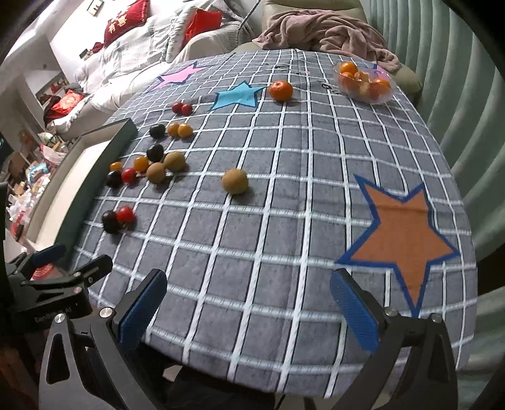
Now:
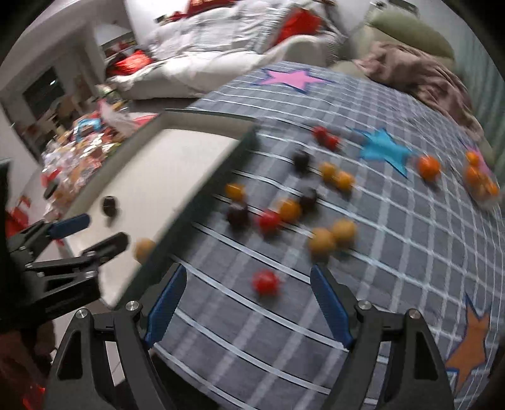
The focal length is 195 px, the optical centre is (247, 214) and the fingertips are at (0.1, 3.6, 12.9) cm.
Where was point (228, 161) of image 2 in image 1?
[107, 151]
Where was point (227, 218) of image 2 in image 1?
[107, 185]
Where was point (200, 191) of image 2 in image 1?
[87, 177]
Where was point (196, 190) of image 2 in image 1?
[85, 177]
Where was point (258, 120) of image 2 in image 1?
[140, 118]
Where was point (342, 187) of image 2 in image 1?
[184, 135]
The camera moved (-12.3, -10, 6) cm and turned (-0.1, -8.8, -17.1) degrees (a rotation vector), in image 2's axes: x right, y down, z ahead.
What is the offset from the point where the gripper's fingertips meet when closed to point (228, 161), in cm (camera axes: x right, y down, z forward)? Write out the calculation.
Same point in image 1: (107, 151)
Lens distortion: too large to triangulate
Depth by eye ~ 21.8 cm
Right of the camera ~ -2.2 cm
Down from the camera ~ -6.2 cm
Offset = (right, down, depth) - fingertips = (-2.2, -6.2, 21.8) - (0.1, 3.6, 12.9) = (-2.3, -9.8, 8.9) cm
Between the fingers? no
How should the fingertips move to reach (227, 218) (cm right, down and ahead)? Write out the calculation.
Same point in image 1: (107, 185)
Lens distortion: too large to triangulate
Depth by eye ~ 19.0 cm
Right of the camera = (x - centre x) * depth / focal length = (227 - 247) * 19.0 / 195 = -1.9 cm
Down from the camera = (y - centre y) * depth / focal length = (218 - 214) * 19.0 / 195 = 0.4 cm
Offset = (right, down, depth) - fingertips = (-1.9, 0.4, 19.0) - (0.1, 3.6, 12.9) = (-2.0, -3.2, 6.1) cm
Between the fingers? no
